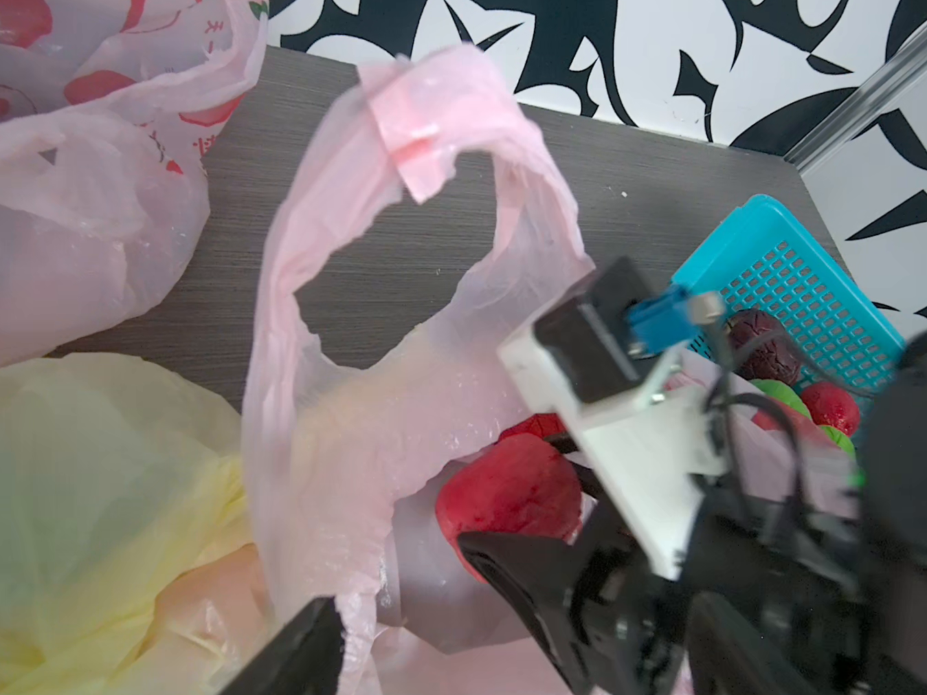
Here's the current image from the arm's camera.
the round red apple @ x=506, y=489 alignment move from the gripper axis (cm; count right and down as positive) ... [0.2, 5.9]
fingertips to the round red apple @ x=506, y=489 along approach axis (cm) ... 10.9
